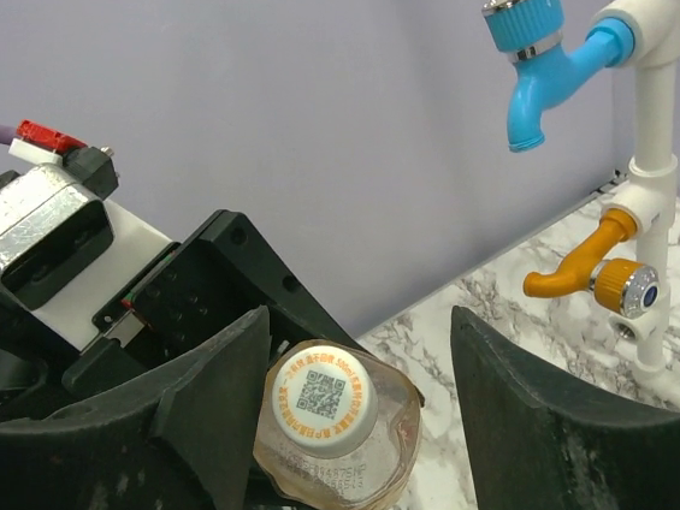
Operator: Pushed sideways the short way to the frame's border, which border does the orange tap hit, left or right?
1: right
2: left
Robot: 1
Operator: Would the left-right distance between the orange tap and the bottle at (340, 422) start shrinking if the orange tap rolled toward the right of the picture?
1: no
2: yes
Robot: 1
